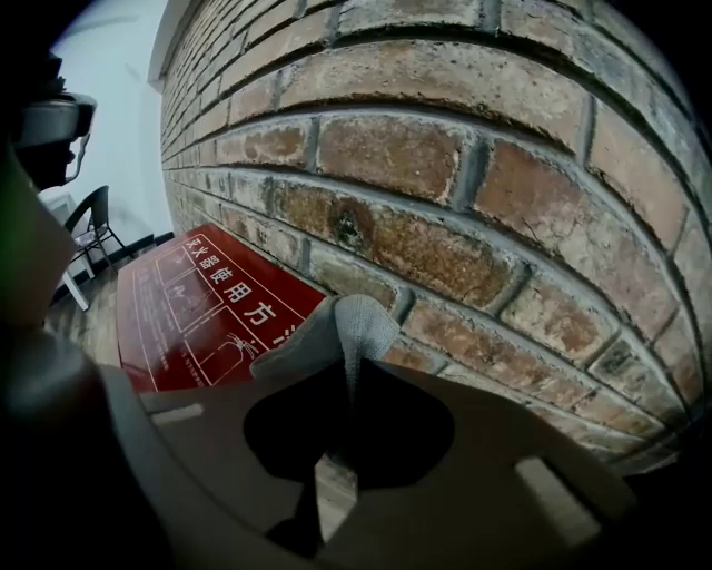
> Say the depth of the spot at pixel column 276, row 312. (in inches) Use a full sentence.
The estimated depth of the spot at pixel column 276, row 312 from the camera is 5.3in.
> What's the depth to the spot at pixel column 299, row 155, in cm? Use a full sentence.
The distance from the camera to the spot at pixel column 299, row 155 is 12.6cm.
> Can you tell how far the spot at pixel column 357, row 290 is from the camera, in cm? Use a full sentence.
The estimated depth of the spot at pixel column 357, row 290 from the camera is 16.2cm.
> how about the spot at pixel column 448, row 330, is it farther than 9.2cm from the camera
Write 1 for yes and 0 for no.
1
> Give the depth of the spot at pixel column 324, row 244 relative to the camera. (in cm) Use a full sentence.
From the viewpoint of this photo, the spot at pixel column 324, row 244 is 15.9cm away.
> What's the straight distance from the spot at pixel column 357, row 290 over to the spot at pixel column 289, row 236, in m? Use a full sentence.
The vector from the spot at pixel column 357, row 290 to the spot at pixel column 289, row 236 has a length of 0.100m.
